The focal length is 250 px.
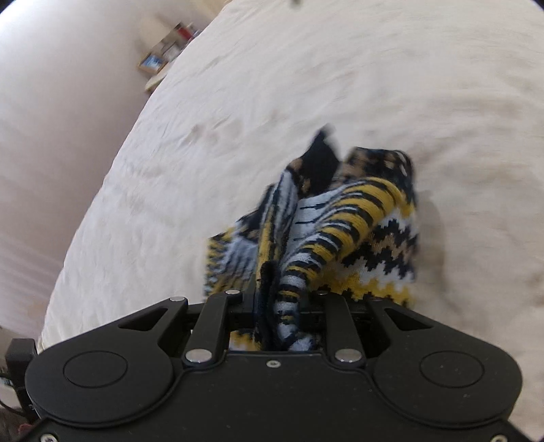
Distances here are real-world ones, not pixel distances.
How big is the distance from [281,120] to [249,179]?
0.11 metres

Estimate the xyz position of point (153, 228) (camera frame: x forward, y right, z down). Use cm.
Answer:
(42.2, -22.3, -0.2)

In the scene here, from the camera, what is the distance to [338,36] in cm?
39.5

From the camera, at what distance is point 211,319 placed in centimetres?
7.6

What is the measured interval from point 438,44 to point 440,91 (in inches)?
5.60

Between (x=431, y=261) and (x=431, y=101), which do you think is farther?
(x=431, y=101)

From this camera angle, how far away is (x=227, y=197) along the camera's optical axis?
354mm

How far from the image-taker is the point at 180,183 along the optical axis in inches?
17.03

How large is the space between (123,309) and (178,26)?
1.73 metres

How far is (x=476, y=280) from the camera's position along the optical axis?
16.2cm

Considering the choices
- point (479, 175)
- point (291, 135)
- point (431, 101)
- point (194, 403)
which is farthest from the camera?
point (291, 135)

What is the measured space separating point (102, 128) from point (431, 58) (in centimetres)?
168.1

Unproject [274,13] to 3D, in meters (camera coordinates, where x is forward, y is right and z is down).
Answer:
(0.613, -0.005, -0.720)

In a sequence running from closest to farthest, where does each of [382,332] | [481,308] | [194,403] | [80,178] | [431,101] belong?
[194,403], [382,332], [481,308], [431,101], [80,178]

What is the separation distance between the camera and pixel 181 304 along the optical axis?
0.281ft

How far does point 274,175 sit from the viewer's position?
32.6 centimetres

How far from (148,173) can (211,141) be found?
200 mm

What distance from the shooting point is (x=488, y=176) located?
18.5cm

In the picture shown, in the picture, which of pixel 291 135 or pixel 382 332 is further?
pixel 291 135

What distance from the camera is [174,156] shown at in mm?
486

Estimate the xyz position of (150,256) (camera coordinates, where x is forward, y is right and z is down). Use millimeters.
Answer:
(395, -217, 47)

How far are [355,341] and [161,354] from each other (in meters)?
0.05

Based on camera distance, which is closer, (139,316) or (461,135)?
(139,316)
